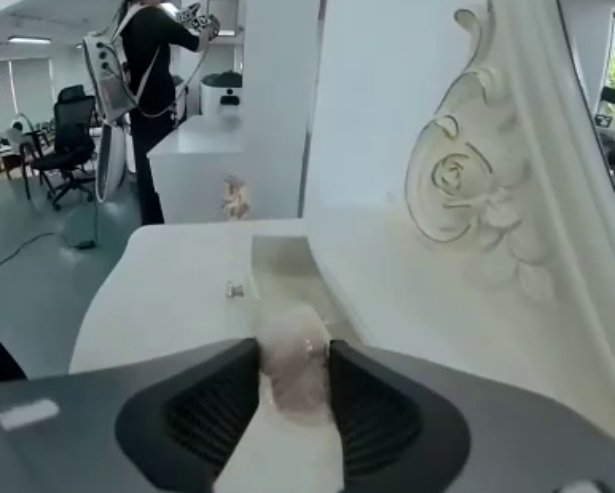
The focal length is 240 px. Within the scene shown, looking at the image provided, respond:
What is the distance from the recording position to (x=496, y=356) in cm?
16.9

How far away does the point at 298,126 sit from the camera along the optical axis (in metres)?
0.895

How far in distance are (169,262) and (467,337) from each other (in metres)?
0.407

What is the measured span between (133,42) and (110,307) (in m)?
1.394

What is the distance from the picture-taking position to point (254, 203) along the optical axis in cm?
105.0

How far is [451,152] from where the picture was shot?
0.714 ft

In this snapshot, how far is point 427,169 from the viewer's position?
0.254 metres

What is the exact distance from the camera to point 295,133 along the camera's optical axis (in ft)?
2.980

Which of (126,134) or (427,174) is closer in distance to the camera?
(427,174)

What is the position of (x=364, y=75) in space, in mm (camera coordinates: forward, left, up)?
(479, -136, 395)

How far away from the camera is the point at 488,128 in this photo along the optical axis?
0.575 feet

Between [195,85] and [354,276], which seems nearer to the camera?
[354,276]

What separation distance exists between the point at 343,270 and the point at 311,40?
0.887 meters

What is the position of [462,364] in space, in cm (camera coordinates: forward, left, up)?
(17.3, -12.9, -9.9)

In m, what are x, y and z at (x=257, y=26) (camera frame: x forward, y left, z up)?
(0.632, 0.167, 0.756)

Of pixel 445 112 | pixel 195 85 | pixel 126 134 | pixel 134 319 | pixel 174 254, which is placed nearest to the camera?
pixel 445 112

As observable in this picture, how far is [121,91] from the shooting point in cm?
94.6

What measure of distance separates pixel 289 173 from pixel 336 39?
552 mm

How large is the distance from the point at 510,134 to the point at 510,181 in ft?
0.128

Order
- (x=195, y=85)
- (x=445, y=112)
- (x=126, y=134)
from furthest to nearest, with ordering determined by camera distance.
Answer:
(x=195, y=85), (x=126, y=134), (x=445, y=112)

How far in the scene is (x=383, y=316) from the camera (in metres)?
0.215

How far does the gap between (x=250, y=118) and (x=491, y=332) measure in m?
0.939

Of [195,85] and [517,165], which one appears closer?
[517,165]
